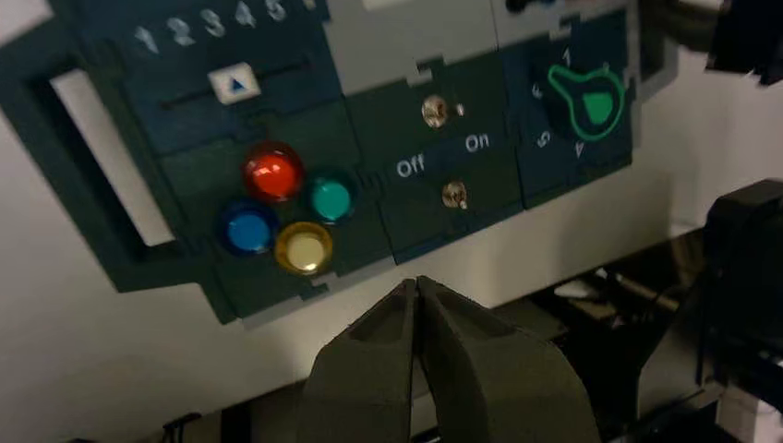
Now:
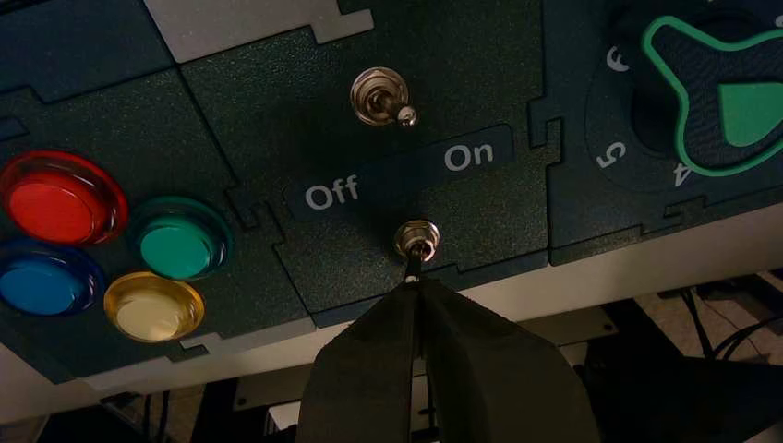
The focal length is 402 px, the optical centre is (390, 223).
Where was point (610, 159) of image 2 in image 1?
[544, 141]
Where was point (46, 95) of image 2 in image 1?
[280, 113]
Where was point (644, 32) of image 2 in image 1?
[548, 72]
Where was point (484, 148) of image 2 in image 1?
[484, 137]
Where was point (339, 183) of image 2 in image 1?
[414, 159]
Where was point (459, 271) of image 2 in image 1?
[475, 215]
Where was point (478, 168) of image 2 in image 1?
[482, 150]
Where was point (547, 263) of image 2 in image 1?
[522, 209]
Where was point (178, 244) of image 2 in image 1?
[334, 195]
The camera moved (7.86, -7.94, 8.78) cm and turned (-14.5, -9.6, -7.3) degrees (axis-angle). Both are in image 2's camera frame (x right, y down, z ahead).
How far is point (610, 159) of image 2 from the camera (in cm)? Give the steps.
Match in image 1: (544, 141)
Lens distortion: small
With the camera's turn undone = (544, 141) rotated by (14.5, 9.6, 7.3) degrees = (664, 43)
Parallax in y = 43 - 159 = -116 px
Pixels from centre = 43 - 223 = -180 px
Depth = (focal length * move down - pixels from centre * move ahead) / parallax = (402 * (-7.94) - (-180) * 8.78) / (-116) = (-3191.88 - (-1580.4)) / (-116) = -1611.48 / (-116) = 13.9 cm
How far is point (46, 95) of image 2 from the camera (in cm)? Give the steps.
Match in image 1: (280, 113)
Lens distortion: small
With the camera's turn undone = (280, 113) rotated by (14.5, 9.6, 7.3) degrees = (365, -12)
Parallax in x = 365 - 46 = 319 px
Pixels from centre = 365 - 390 = -25 px
Depth = (focal length * move right - pixels from centre * move ahead) / parallax = (402 * 7.86 - (-25) * 8.78) / 319 = (3159.72 - (-219.5)) / 319 = 3379.22 / 319 = 10.6 cm
